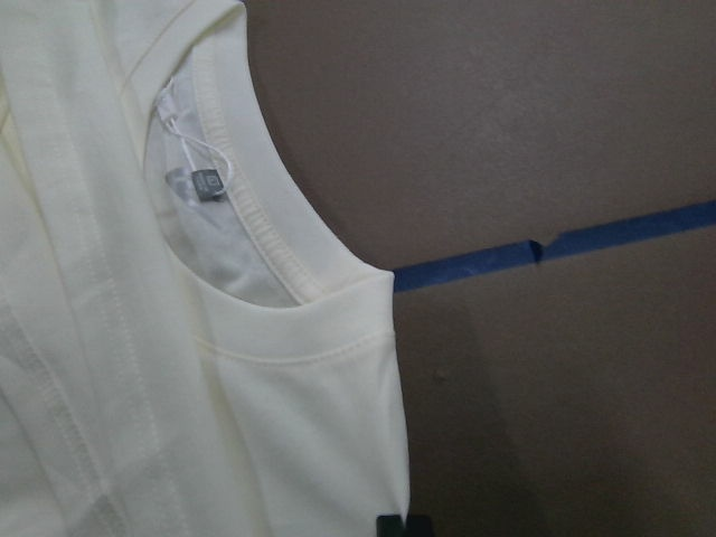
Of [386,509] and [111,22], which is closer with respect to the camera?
[386,509]

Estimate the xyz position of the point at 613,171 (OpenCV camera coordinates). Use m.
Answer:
(0.105, -0.039, 0.213)

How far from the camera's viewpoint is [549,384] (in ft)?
0.624

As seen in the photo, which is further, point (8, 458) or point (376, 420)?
point (8, 458)

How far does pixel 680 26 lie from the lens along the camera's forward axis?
23.2 centimetres

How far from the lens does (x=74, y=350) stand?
217mm

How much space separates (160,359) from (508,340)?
5.40 inches

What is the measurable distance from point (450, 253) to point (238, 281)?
0.294 feet

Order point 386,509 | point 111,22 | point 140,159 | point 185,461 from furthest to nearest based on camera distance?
point 111,22 → point 140,159 → point 185,461 → point 386,509

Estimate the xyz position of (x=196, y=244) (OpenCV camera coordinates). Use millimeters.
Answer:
(-72, -10, 228)

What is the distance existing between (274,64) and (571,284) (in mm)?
171

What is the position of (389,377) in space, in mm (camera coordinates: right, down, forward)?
(11, 40, 185)

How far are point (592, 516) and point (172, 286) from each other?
18.2 cm

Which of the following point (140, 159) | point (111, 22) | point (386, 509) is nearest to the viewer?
point (386, 509)

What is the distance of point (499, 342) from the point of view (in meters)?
0.197

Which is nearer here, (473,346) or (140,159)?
(473,346)

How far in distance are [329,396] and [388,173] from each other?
98 millimetres

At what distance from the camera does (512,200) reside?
0.702 ft

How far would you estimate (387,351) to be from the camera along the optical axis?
0.617ft

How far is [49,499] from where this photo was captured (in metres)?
0.208

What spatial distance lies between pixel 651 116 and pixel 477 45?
0.083 m

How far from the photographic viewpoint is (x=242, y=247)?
0.224m

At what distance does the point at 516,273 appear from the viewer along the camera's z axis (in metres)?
0.204
